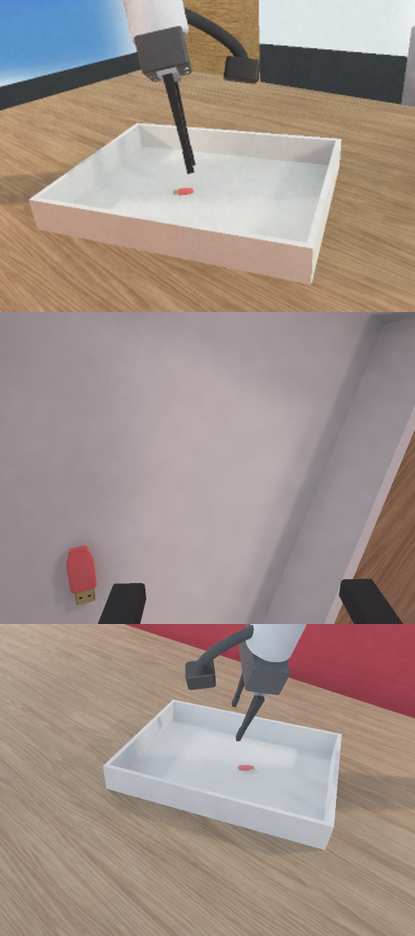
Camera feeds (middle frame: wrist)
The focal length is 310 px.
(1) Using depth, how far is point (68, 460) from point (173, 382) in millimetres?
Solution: 56 mm
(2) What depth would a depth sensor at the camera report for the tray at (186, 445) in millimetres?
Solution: 147 mm
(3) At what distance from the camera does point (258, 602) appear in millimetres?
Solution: 181 mm
